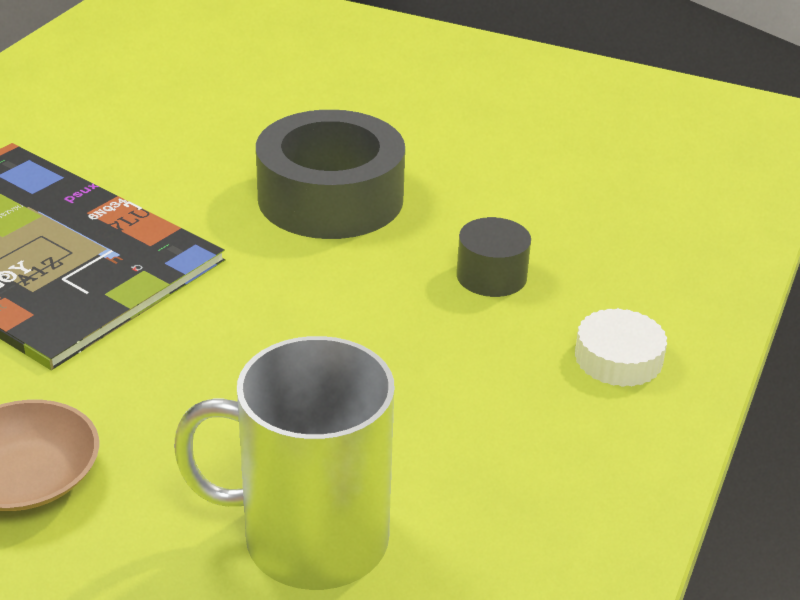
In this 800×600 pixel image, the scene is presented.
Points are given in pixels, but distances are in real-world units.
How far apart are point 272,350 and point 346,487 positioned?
0.086m

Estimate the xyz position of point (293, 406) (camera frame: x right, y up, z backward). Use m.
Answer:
(-0.060, -0.060, -0.728)

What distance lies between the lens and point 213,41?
1244 mm

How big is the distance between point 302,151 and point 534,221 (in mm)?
193

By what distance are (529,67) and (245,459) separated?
0.651 m

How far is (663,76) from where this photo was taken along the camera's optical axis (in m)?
1.213

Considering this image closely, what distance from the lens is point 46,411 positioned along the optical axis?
793mm

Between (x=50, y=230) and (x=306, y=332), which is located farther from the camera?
(x=50, y=230)

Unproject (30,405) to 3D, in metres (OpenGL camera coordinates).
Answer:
(-0.226, -0.064, -0.792)

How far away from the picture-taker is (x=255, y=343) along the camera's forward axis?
0.877 meters

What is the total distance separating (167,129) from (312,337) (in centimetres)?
46.0

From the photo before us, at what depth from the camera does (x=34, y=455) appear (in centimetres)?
77.9

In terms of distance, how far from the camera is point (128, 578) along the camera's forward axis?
2.331 feet

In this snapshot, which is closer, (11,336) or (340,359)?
(340,359)

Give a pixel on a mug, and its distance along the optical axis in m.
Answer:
(306, 478), 0.657 m

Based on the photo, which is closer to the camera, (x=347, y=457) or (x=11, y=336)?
(x=347, y=457)

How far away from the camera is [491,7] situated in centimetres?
342.3

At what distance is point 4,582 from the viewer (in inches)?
27.78
